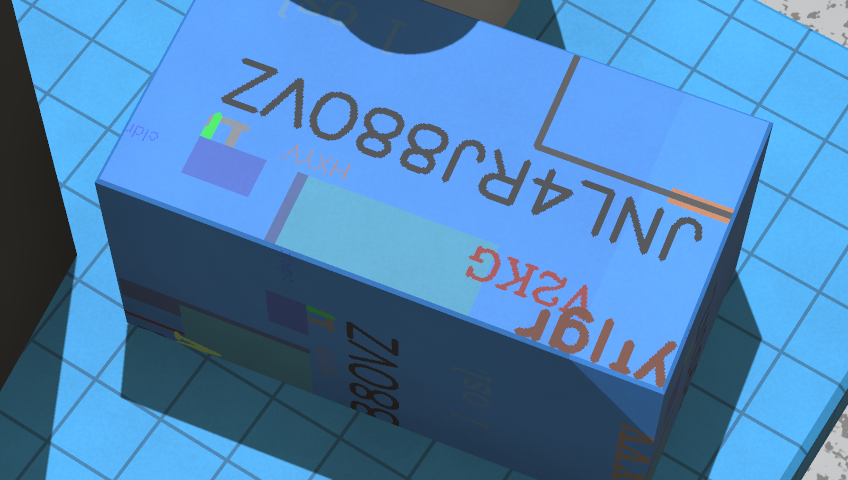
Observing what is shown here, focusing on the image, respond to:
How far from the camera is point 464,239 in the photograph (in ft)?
1.691

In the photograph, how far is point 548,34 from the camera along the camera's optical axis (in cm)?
62.0

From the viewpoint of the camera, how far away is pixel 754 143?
0.526 metres

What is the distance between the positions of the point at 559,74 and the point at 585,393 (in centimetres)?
7.0

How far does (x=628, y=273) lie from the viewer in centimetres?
51.2

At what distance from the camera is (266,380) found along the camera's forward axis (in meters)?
0.576

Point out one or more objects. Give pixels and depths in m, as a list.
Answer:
- box [433, 224]: 0.517 m

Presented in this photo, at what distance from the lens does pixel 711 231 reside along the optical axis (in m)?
0.516

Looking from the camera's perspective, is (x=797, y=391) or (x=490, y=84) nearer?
(x=490, y=84)

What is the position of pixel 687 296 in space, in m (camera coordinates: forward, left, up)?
(0.509, -0.054, -0.012)

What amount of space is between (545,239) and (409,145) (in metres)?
0.036

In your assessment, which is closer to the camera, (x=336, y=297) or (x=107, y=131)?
(x=336, y=297)

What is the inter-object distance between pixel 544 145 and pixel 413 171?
1.12 inches

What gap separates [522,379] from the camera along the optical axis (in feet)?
1.709

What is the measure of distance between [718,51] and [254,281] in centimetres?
15.0

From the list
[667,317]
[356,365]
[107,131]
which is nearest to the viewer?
[667,317]

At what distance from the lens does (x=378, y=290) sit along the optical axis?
512mm

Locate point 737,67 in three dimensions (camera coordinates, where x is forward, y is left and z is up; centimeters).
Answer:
(61.6, -7.8, 4.3)
